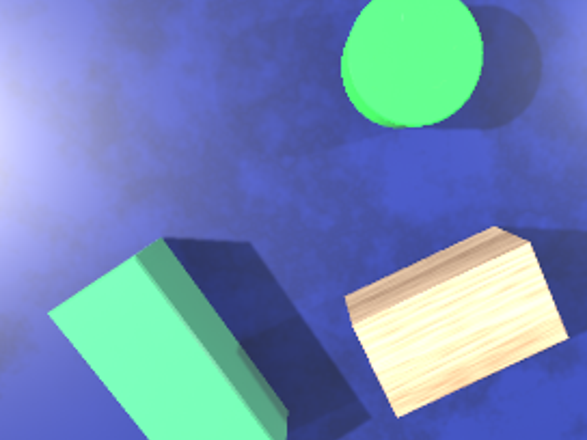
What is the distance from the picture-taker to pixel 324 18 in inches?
11.25

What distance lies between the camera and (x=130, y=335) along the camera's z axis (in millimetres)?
256

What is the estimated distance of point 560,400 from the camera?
307 millimetres

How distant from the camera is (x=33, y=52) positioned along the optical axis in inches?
11.42

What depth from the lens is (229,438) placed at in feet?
0.86

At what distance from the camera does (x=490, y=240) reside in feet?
0.90

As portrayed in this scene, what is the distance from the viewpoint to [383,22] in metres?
0.24

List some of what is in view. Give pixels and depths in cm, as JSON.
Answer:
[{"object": "block", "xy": [178, 372], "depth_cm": 25.7}, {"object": "cylinder", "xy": [413, 57], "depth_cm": 24.7}]
